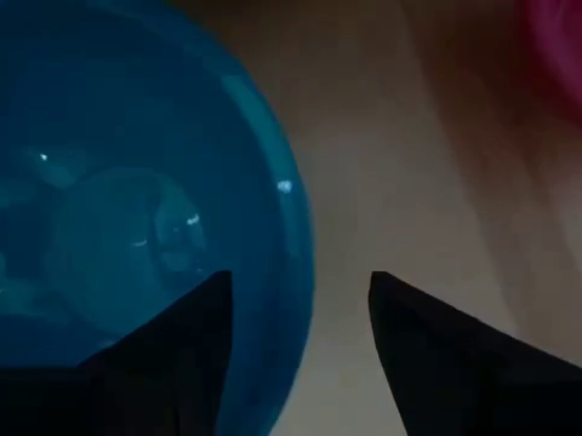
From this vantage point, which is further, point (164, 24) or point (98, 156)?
point (98, 156)

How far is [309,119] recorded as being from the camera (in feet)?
0.531

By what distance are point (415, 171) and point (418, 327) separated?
90 millimetres

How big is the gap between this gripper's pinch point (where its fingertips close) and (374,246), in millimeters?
58

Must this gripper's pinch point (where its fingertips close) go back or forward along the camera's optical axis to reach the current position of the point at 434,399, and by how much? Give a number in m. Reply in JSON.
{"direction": "back", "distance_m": 0.035}

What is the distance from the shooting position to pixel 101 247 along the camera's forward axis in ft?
0.505

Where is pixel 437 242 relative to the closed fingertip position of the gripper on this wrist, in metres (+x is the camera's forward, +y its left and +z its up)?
(0.046, -0.054, 0.009)

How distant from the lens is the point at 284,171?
105 mm

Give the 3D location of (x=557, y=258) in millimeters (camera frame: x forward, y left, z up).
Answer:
(151, -98, -15)

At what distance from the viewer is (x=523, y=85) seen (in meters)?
0.154

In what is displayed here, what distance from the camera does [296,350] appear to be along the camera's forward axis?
4.14 inches

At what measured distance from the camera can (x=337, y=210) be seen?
160 millimetres

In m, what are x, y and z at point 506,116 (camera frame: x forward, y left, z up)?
(0.155, -0.081, 0.038)

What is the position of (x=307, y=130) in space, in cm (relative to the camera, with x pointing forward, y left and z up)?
(16.2, -0.6, 3.6)

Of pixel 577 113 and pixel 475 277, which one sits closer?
pixel 577 113

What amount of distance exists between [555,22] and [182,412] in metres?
0.127

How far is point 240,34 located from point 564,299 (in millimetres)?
163

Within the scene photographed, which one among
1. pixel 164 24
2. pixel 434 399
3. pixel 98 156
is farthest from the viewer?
pixel 98 156

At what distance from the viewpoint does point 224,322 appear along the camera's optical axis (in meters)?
0.089

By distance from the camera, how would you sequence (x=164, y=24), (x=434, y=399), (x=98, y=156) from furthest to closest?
(x=98, y=156), (x=164, y=24), (x=434, y=399)

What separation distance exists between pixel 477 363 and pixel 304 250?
2.07 inches

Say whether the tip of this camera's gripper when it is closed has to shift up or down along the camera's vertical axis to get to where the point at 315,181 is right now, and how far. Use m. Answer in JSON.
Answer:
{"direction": "up", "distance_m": 0.034}

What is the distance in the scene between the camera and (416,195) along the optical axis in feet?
0.515

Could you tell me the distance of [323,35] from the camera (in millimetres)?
162

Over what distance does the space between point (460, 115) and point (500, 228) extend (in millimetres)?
45

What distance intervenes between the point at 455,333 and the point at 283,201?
0.052 metres
